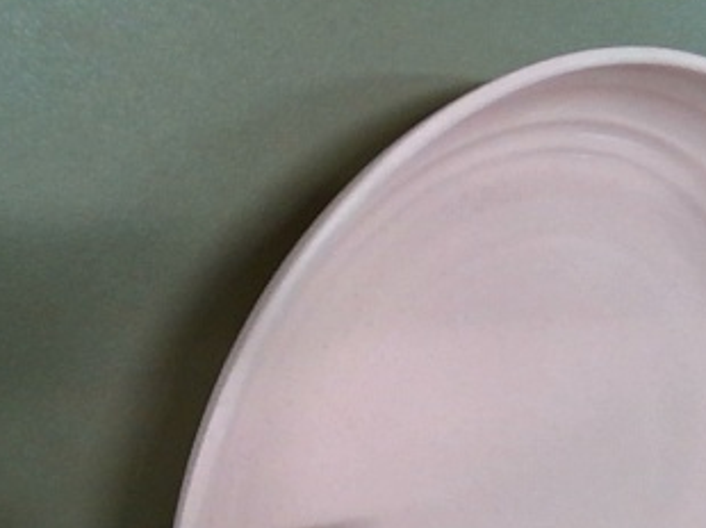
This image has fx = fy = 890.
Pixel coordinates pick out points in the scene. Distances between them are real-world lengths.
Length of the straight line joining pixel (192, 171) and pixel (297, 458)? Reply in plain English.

Somewhere around 6.0 centimetres.

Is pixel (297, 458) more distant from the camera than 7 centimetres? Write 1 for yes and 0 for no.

1

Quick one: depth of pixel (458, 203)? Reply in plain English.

18.3 centimetres.

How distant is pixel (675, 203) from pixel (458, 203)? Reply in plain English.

Close to 6.2 centimetres.

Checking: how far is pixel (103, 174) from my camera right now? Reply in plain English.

About 14.8 centimetres from the camera.

